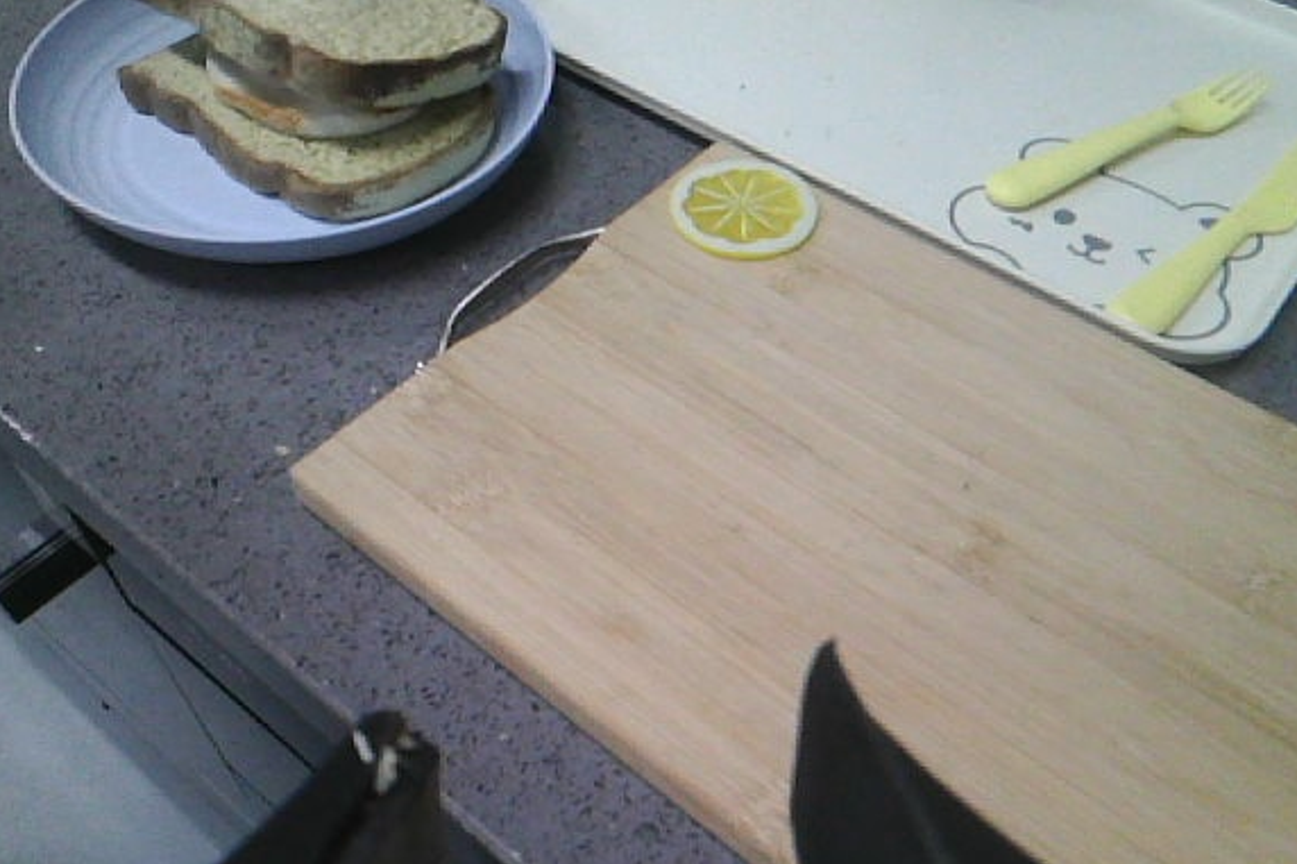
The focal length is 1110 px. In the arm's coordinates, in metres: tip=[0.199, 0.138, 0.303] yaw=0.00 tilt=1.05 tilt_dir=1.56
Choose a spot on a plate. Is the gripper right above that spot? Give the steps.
Plate: pixel (137, 178)
Where the gripper would land: below the image
Error right in the image ≈ -0.192 m
Error up in the image ≈ 0.353 m
Image right, in the arm's axes = (cos(yaw), sin(yaw)) = (cos(0.00), sin(0.00)) = (1.000, 0.000)
Image up, in the arm's axes = (-sin(yaw), cos(yaw)) = (0.000, 1.000)
Move = error right · image right + error up · image up = -0.192 · (1.000, 0.000) + 0.353 · (0.000, 1.000) = (-0.192, 0.353) m
Goal = tip + move = (0.199, 0.138) + (-0.192, 0.353) = (0.007, 0.491) m
Distance to move = √((-0.192)² + 0.353²) = 0.402 m
Lined up (within 0.02 m)? 0.402 ≥ 0.02, so no
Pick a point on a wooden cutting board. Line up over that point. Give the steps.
Wooden cutting board: pixel (701, 466)
Where the gripper would land: below the image
Error right in the image ≈ 0.034 m
Error up in the image ≈ 0.188 m
Image right, in the arm's axes = (cos(yaw), sin(yaw)) = (cos(0.00), sin(0.00)) = (1.000, 0.000)
Image up, in the arm's axes = (-sin(yaw), cos(yaw)) = (0.000, 1.000)
Move = error right · image right + error up · image up = 0.034 · (1.000, 0.000) + 0.188 · (0.000, 1.000) = (0.034, 0.188) m
Goal = tip + move = (0.199, 0.138) + (0.034, 0.188) = (0.233, 0.326) m
Distance to move = √(0.034² + 0.188²) = 0.191 m
Lined up before moving (within 0.02 m)? 0.191 ≥ 0.02, so no
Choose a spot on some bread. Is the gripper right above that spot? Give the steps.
Bread: pixel (370, 175)
Where the gripper would land: below the image
Error right in the image ≈ -0.089 m
Error up in the image ≈ 0.329 m
Image right, in the arm's axes = (cos(yaw), sin(yaw)) = (cos(0.00), sin(0.00)) = (1.000, 0.000)
Image up, in the arm's axes = (-sin(yaw), cos(yaw)) = (0.000, 1.000)
Move = error right · image right + error up · image up = -0.089 · (1.000, 0.000) + 0.329 · (0.000, 1.000) = (-0.089, 0.329) m
Goal = tip + move = (0.199, 0.138) + (-0.089, 0.329) = (0.110, 0.467) m
Distance to move = √((-0.089)² + 0.329²) = 0.341 m
Lined up (within 0.02 m)? 0.341 ≥ 0.02, so no
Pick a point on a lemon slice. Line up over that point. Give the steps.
Lemon slice: pixel (747, 209)
Where the gripper would land: below the image
Error right in the image ≈ 0.060 m
Error up in the image ≈ 0.312 m
Image right, in the arm's axes = (cos(yaw), sin(yaw)) = (cos(0.00), sin(0.00)) = (1.000, 0.000)
Image up, in the arm's axes = (-sin(yaw), cos(yaw)) = (0.000, 1.000)
Move = error right · image right + error up · image up = 0.060 · (1.000, 0.000) + 0.312 · (0.000, 1.000) = (0.060, 0.312) m
Goal = tip + move = (0.199, 0.138) + (0.060, 0.312) = (0.259, 0.450) m
Distance to move = √(0.060² + 0.312²) = 0.318 m
Lined up before moving (within 0.02 m)? 0.318 ≥ 0.02, so no
